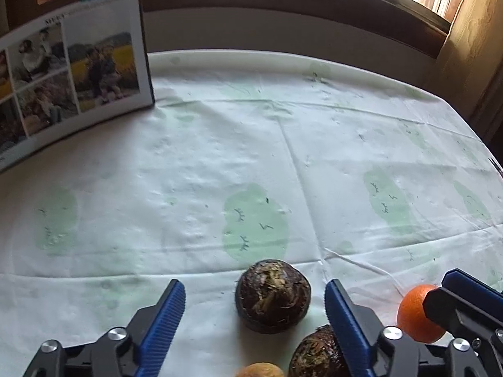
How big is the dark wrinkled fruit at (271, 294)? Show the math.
Physical span ≈ 3.9 cm
Endpoints: (253, 264), (291, 327)
Span in pixels = √((291 − 253)² + (327 − 264)²) = 74 px
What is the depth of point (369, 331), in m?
0.08
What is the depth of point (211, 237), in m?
0.16
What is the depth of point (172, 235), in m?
0.16
